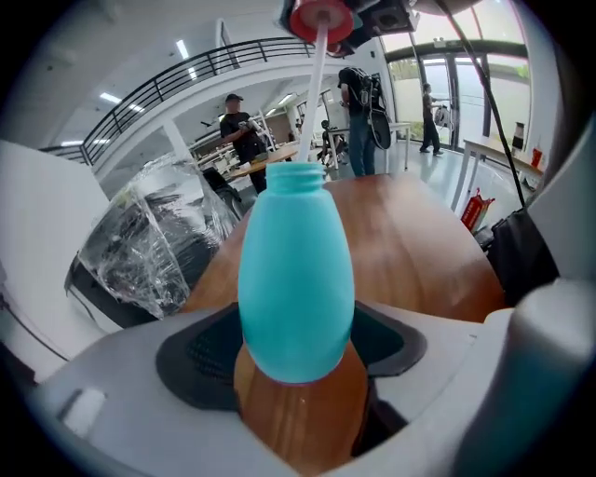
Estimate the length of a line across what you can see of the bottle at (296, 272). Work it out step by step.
True span ≈ 5.7 cm
Edge pixels: (239, 272), (352, 272)
Span in the image = 352 - 239 = 113 px
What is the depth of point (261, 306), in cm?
6.0
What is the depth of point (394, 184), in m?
0.351
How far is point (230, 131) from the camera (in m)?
1.287
